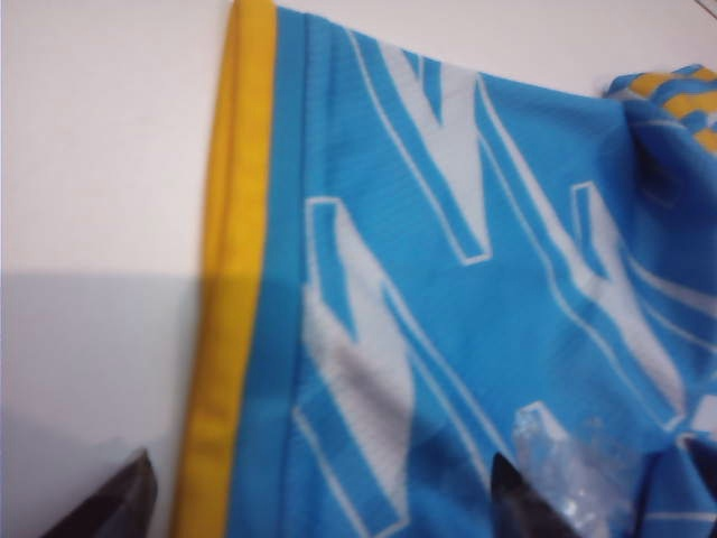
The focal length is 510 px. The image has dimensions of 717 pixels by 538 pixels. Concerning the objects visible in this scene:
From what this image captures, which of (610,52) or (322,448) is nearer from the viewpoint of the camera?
(322,448)

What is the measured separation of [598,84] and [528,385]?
158 mm

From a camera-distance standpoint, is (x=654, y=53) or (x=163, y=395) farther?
(x=654, y=53)

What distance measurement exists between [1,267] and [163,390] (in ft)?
0.14

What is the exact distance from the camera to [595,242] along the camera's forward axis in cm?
20.3

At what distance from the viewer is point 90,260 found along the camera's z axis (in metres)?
0.12

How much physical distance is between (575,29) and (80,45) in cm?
21.4

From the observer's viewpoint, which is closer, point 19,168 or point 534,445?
point 19,168

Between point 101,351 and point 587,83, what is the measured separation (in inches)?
8.97

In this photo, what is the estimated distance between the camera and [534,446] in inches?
6.25

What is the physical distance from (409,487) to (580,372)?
76 millimetres

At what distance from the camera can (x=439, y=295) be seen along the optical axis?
15.9 centimetres

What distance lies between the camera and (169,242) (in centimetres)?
12.5

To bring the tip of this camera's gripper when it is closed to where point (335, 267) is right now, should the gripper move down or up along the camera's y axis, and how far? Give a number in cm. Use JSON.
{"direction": "up", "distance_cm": 3.9}

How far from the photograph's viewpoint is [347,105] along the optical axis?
0.529ft

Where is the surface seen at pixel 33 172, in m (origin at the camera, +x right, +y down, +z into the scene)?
(-0.075, -0.022, 0.114)

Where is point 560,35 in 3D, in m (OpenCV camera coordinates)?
(0.089, -0.108, 0.236)

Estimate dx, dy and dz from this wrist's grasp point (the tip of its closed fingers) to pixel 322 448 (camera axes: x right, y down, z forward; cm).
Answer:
(-0.2, 0.7, 3.2)

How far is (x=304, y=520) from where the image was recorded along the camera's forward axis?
0.400 feet

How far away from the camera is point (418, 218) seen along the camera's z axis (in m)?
0.16

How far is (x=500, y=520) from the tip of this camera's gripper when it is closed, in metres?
0.03

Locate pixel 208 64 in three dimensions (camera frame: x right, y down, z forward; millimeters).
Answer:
(-45, -58, 143)

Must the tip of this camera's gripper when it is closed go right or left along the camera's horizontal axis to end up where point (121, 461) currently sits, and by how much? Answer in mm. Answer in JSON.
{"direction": "left", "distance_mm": 44}

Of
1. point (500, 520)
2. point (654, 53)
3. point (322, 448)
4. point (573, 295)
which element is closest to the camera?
point (500, 520)

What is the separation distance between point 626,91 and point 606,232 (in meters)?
0.08

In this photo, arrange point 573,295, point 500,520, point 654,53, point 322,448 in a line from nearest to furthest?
point 500,520 → point 322,448 → point 573,295 → point 654,53

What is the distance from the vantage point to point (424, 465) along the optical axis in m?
0.14
